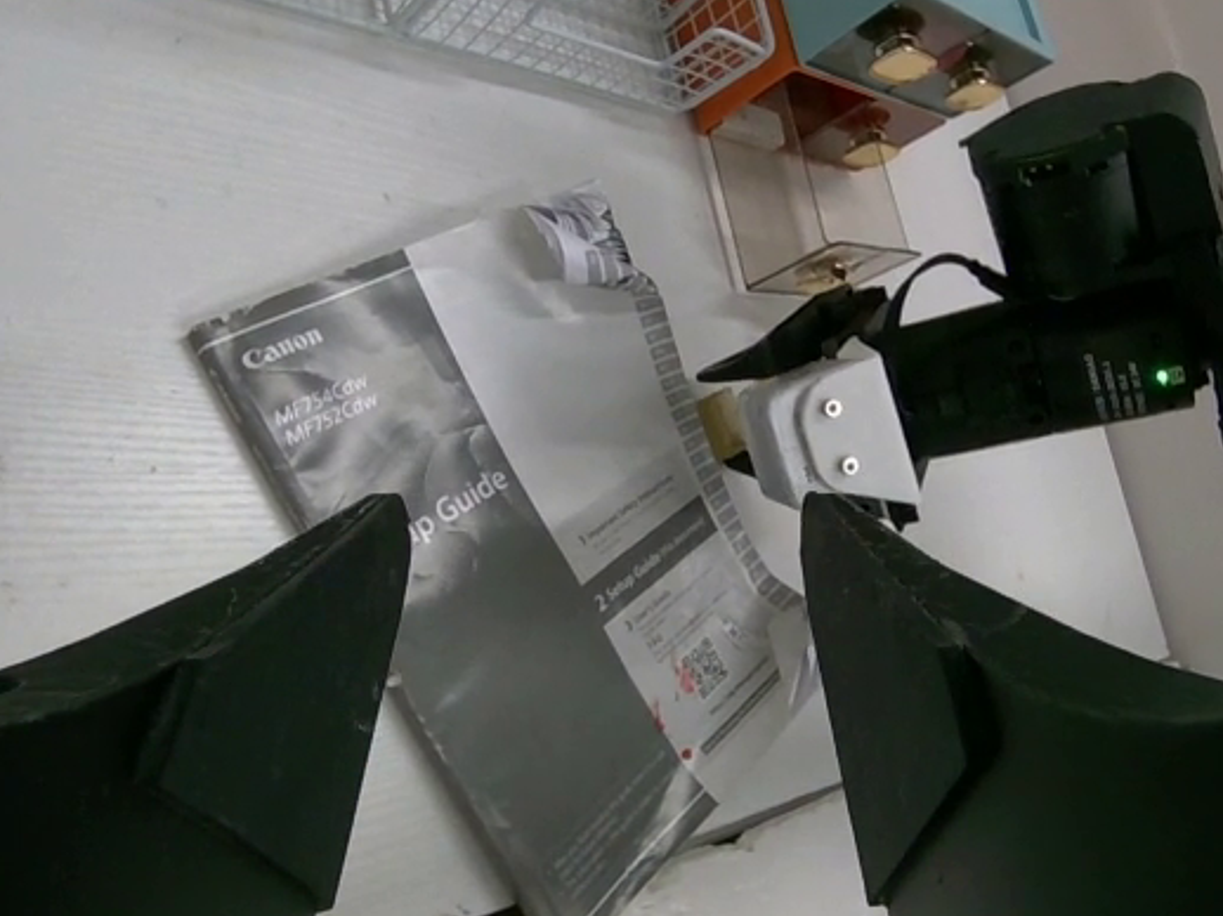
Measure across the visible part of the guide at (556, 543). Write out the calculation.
Real span ≈ 25.4 cm
Opposite edges: (387, 255), (712, 809)
Span in the image = √((712 − 387)² + (809 − 255)²) = 642 px
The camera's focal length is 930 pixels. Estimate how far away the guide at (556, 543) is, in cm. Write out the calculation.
Depth = focal length × real span / span in the image = 930 × 25.4 / 642 = 36.8 cm
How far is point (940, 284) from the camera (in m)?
0.682
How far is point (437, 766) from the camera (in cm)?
32.1
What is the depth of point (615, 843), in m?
0.346
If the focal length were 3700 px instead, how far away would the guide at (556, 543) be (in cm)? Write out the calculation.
Depth = focal length × real span / span in the image = 3700 × 25.4 / 642 = 146.4 cm
